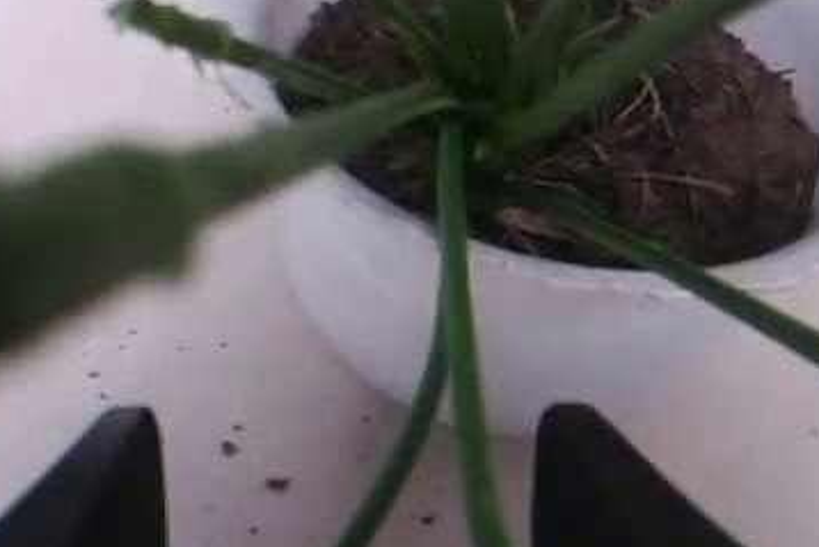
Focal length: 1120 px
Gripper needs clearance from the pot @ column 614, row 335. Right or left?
left
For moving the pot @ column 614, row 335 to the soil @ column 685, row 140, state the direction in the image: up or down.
up
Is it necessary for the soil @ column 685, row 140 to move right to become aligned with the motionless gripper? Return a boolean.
false
